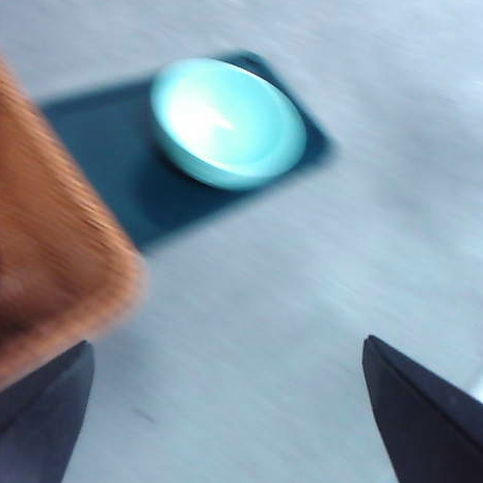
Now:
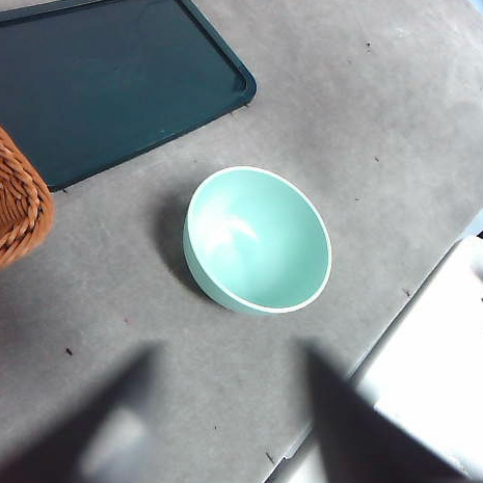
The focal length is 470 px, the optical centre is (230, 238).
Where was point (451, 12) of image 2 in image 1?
out of view
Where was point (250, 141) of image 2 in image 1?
[329, 203]
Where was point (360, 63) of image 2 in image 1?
[440, 119]
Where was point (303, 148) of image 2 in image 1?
[383, 208]
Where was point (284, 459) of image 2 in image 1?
out of view
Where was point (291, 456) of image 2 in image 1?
out of view
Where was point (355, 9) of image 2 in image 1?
[433, 65]
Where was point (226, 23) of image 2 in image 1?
[304, 86]
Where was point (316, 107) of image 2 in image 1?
[395, 166]
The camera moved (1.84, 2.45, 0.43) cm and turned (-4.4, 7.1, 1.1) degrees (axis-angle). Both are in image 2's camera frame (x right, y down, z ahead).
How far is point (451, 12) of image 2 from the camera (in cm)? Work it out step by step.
Match in image 1: out of view, so can't triangulate
Estimated depth ≈ 79.7 cm
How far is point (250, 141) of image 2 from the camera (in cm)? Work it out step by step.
Match in image 1: (329, 203)
Lens distortion: small
Without the rotation = (329, 203) rotated by (4.4, -7.1, -1.1) degrees = (269, 166)
Parallax in y = 166 - 141 = 25 px
Pixels from centre = 166 - 238 = -72 px
Depth = (focal length · move down - pixels from centre · move ahead) / parallax = (470 · 2.45 - (-72) · 0.43) / 25 = (1151.5 - (-30.96)) / 25 = 1182.46 / 25 = 47.3 cm
